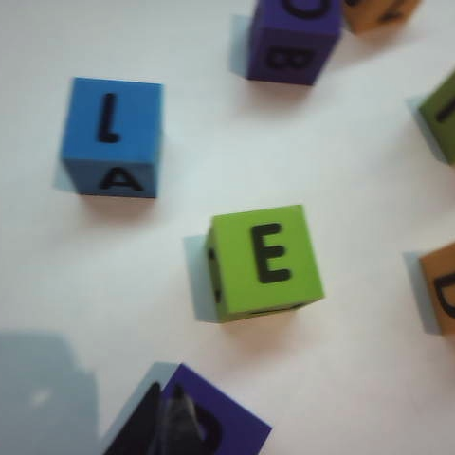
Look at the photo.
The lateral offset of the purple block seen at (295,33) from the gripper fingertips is 62 mm right.
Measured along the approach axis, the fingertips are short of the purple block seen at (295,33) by 229 mm.
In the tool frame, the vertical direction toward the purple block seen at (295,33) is up.
